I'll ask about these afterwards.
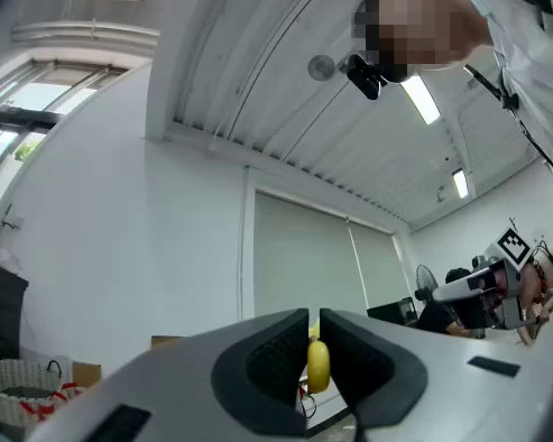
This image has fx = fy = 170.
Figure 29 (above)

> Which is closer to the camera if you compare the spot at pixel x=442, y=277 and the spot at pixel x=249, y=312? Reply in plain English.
the spot at pixel x=249, y=312
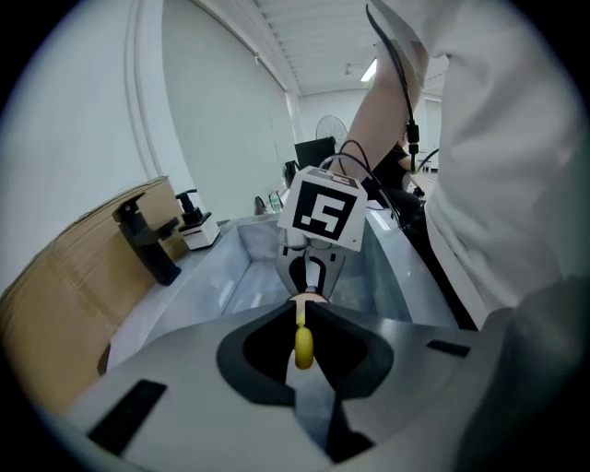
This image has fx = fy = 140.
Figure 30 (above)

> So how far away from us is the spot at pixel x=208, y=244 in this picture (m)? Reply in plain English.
About 0.29 meters from the camera.
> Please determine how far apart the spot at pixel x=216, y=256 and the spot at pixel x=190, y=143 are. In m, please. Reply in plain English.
Around 0.68 meters.
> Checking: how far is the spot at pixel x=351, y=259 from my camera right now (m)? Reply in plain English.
It's 0.34 meters away.
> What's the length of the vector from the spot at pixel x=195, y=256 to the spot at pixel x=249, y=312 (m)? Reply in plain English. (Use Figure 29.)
About 0.58 meters apart.
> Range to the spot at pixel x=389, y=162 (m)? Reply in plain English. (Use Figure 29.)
Looks like 2.12 meters.
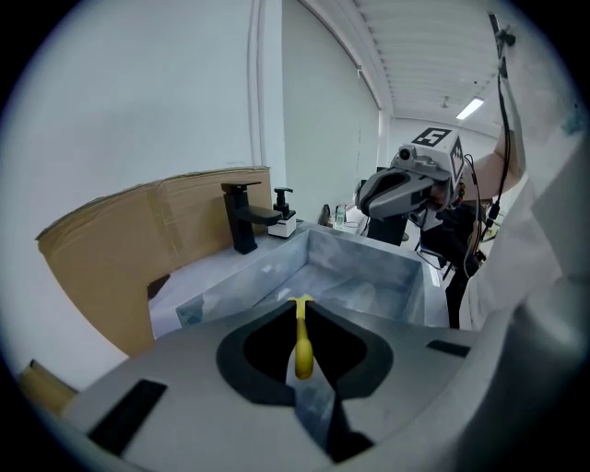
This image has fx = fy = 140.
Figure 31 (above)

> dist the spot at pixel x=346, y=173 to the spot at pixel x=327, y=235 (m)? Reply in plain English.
It's about 1.42 meters.
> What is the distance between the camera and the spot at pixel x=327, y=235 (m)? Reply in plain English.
It's about 0.42 meters away.
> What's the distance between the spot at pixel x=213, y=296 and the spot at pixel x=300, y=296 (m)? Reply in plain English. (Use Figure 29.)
About 0.92 meters.
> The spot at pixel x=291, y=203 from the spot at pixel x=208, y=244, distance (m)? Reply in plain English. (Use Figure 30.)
It's about 0.26 meters.
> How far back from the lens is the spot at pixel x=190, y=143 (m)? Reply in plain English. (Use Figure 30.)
Approximately 0.53 meters.
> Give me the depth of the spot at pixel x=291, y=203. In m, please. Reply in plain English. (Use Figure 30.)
It's 0.13 meters away.
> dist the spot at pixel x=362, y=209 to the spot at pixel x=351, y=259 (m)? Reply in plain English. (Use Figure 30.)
I get 0.25 meters.
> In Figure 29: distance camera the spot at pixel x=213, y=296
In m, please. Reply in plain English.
1.16 meters from the camera.
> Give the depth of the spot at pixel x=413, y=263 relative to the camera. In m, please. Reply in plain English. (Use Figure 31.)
The spot at pixel x=413, y=263 sits about 0.29 meters away.
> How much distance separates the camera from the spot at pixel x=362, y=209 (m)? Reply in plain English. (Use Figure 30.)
Maybe 0.12 meters.
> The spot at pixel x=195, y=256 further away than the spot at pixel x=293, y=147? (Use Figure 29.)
No
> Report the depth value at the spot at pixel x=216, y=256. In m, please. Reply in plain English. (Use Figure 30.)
About 0.29 meters from the camera.
